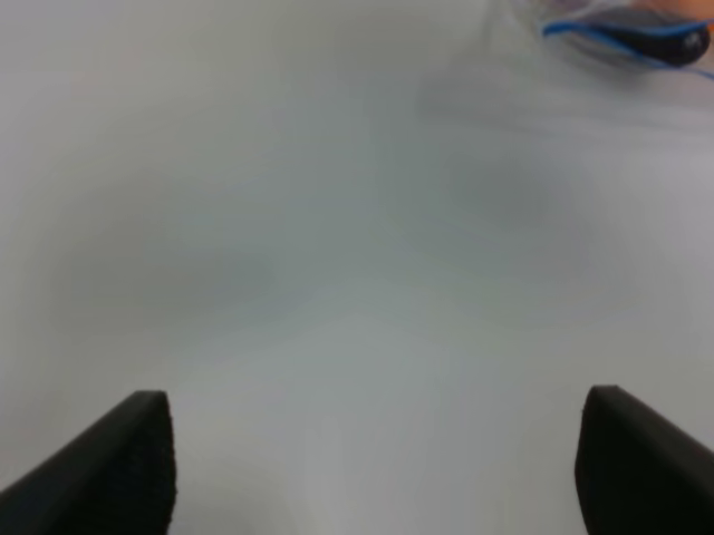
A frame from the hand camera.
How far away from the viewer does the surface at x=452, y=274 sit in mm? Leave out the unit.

477

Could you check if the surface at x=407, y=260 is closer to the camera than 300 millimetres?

Nope.

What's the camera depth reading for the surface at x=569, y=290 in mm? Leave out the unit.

471

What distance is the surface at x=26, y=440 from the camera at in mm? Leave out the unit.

398

